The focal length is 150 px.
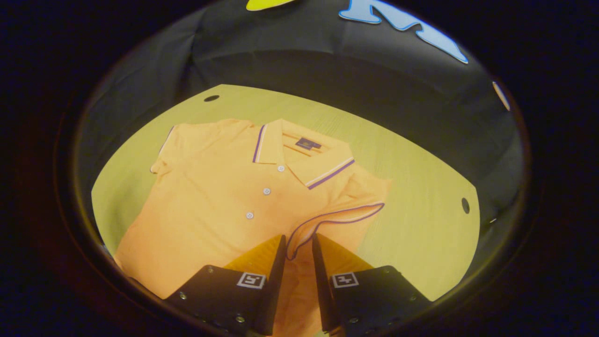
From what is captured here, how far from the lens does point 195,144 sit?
22.6cm

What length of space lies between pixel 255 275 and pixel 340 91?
0.462m

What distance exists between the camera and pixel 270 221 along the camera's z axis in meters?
0.166

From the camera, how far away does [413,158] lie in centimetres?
28.8

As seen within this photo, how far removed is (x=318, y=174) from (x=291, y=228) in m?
0.099

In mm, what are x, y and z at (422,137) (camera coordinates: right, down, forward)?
(360, -114, 315)

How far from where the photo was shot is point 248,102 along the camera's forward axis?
1.233ft

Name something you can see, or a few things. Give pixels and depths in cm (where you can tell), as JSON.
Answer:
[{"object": "table", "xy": [421, 234]}, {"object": "shirt", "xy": [224, 201], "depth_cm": 17.4}]

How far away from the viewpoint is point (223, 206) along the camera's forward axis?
0.554 ft

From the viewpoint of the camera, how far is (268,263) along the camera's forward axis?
0.089m

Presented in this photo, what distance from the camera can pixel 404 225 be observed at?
17.2cm

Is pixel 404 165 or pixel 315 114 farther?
pixel 315 114

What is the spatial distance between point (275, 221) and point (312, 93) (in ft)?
1.378

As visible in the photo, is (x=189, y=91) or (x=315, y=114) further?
(x=189, y=91)

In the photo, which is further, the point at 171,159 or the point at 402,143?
the point at 402,143

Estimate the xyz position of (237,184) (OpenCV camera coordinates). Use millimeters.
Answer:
(-85, 19, 193)

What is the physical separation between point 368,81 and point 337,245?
411 millimetres

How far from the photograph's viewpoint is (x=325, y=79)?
1.133ft
